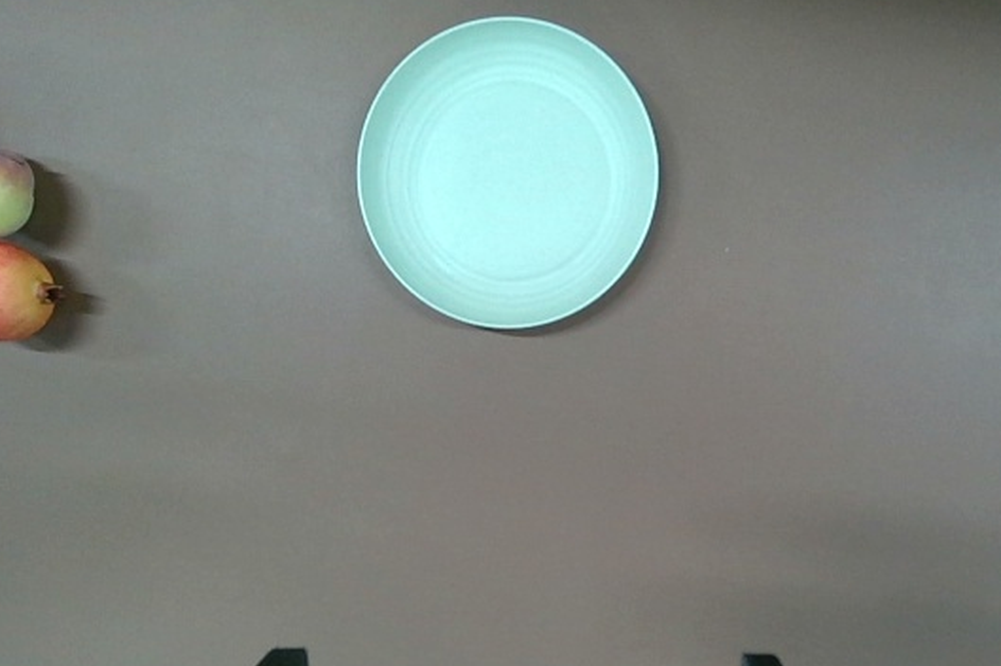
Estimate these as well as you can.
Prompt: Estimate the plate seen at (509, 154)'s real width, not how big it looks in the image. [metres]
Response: about 0.229 m

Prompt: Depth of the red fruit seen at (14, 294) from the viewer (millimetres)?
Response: about 555 mm

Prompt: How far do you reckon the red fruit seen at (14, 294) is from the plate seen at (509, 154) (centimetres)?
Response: about 39.4 cm

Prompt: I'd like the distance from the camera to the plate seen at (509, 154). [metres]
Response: about 0.567 m

